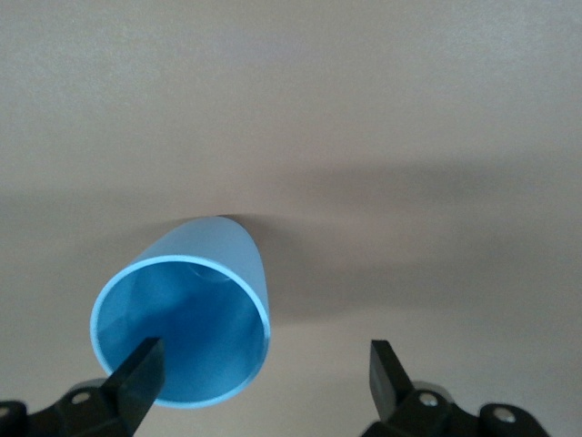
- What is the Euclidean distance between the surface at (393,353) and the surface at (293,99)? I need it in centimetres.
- About 16.3 cm.
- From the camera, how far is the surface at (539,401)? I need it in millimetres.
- About 304 mm.
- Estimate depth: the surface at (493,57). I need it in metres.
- About 0.223 m.
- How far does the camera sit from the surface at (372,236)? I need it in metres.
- About 0.255 m.
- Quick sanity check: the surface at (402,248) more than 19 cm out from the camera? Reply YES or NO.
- YES.
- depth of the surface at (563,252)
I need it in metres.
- About 0.264 m.
